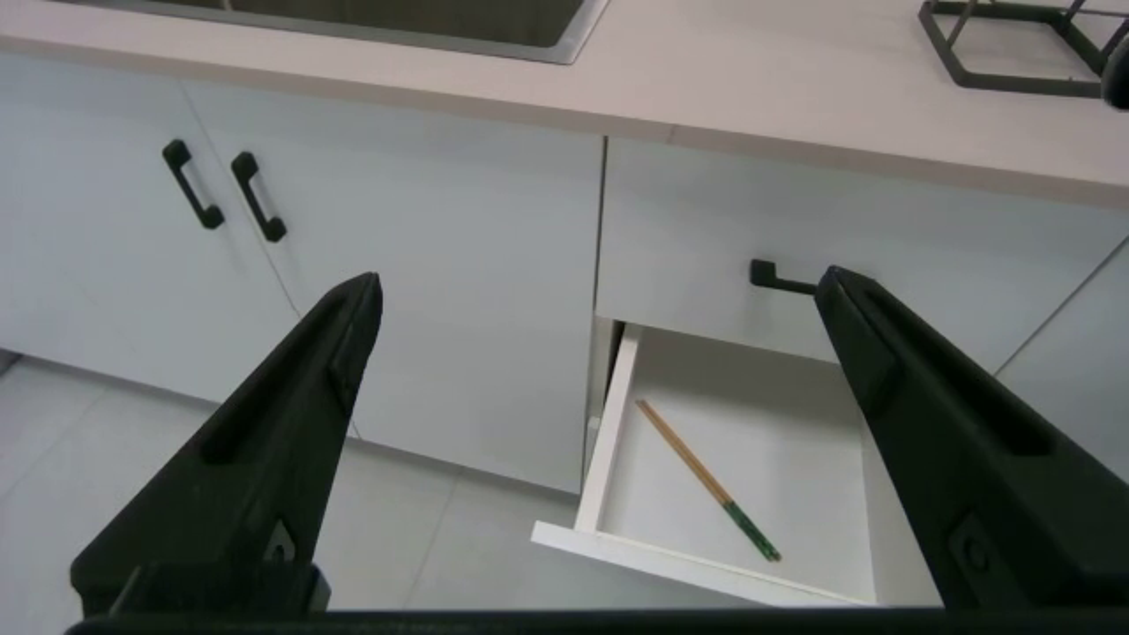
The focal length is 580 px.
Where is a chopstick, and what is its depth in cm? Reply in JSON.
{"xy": [664, 429], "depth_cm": 71.2}
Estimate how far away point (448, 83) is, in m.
0.445
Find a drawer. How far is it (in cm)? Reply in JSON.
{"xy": [981, 256], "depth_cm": 42.8}
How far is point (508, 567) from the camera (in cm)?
95.9
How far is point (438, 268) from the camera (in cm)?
59.2
